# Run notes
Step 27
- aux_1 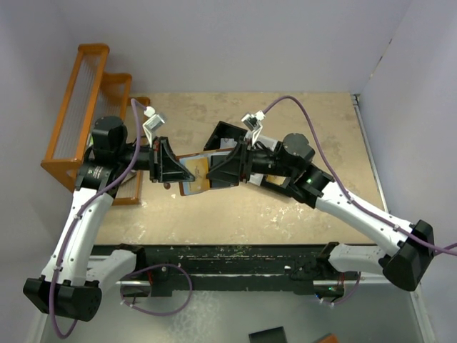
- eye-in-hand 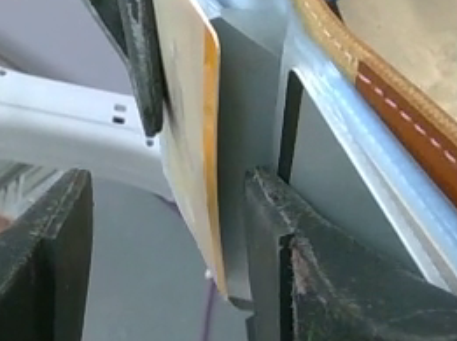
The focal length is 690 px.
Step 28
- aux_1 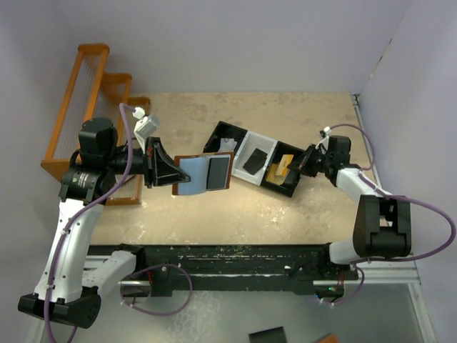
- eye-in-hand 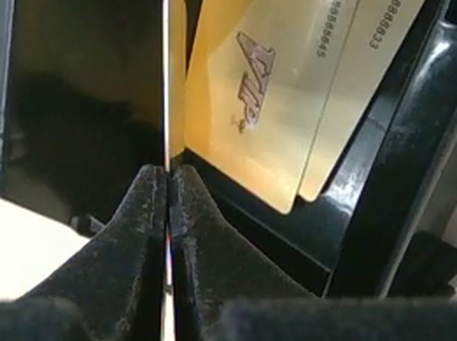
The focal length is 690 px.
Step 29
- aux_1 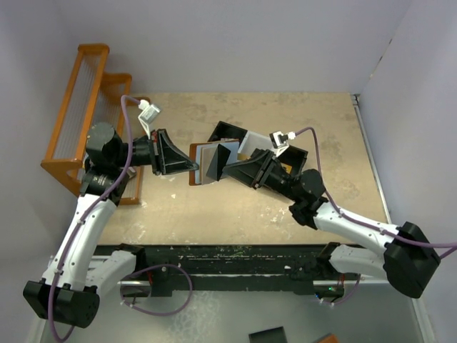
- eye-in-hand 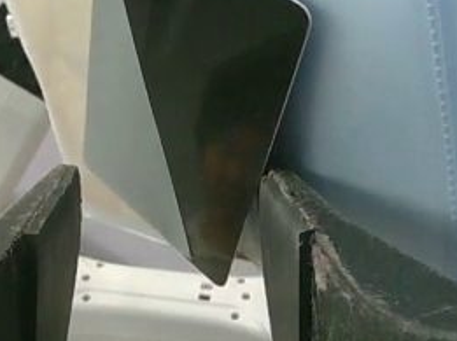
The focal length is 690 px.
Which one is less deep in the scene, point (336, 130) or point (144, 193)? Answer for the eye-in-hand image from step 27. Going with point (336, 130).
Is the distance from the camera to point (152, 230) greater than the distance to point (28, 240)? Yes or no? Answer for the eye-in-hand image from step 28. No
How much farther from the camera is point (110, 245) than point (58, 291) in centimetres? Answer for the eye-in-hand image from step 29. It's 71.9 cm farther away.
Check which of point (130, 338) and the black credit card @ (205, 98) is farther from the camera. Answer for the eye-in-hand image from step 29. I'd go with point (130, 338).
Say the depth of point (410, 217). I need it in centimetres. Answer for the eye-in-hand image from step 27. Point (410, 217) sits about 10.3 cm away.
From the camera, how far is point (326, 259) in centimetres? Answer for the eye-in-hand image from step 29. Somewhere near 9.4 cm.
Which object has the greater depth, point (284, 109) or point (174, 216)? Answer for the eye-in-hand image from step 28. Farther: point (284, 109)
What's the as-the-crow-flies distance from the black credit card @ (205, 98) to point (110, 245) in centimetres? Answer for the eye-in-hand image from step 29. Around 71.7 cm.
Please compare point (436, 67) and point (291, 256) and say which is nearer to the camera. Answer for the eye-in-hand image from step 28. point (436, 67)
